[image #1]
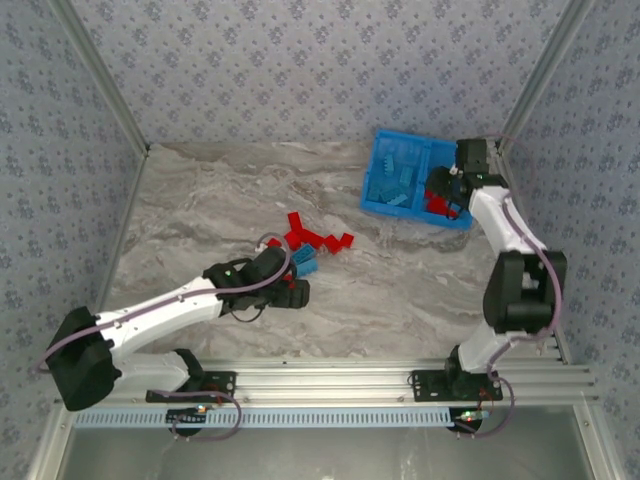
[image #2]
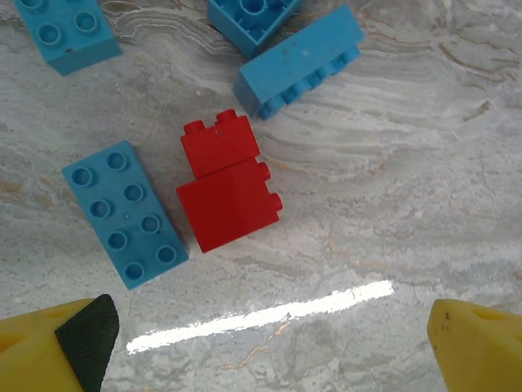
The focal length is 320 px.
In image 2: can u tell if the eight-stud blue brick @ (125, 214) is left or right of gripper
left
